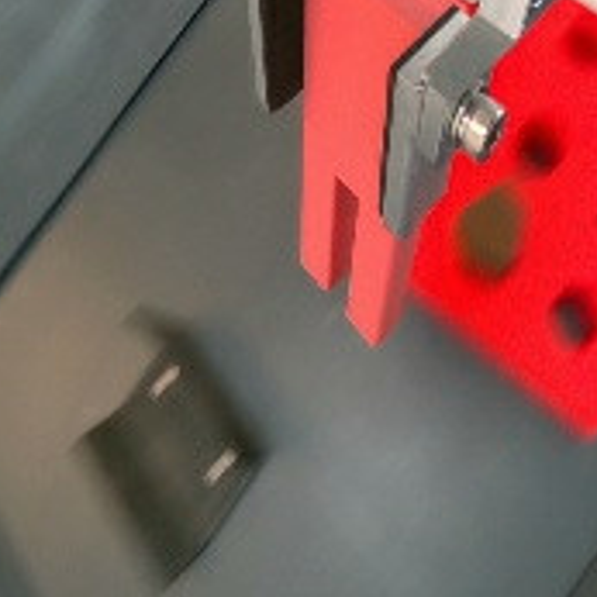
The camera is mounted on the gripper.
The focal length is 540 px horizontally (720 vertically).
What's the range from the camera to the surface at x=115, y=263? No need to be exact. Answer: The surface at x=115, y=263 sits about 0.52 m away.
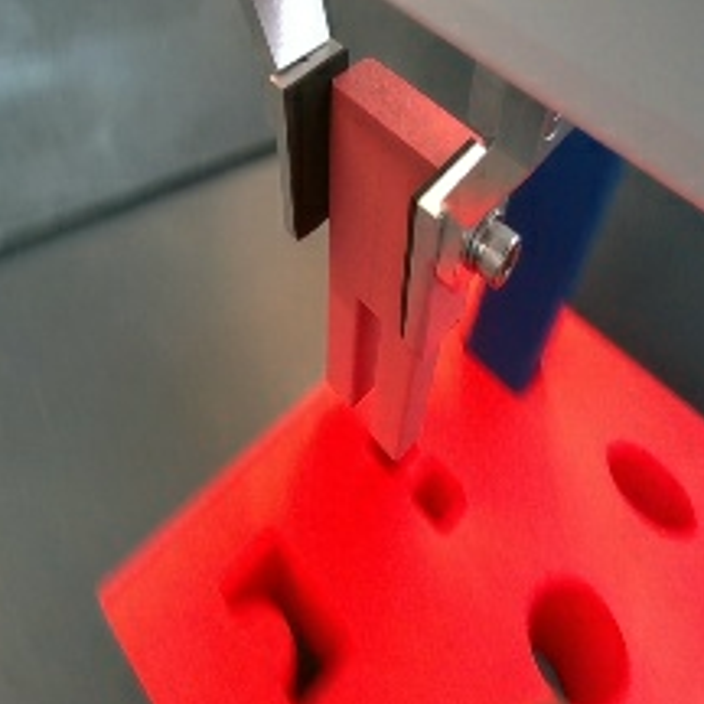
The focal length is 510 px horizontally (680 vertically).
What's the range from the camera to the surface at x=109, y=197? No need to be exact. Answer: The surface at x=109, y=197 sits about 0.34 m away.
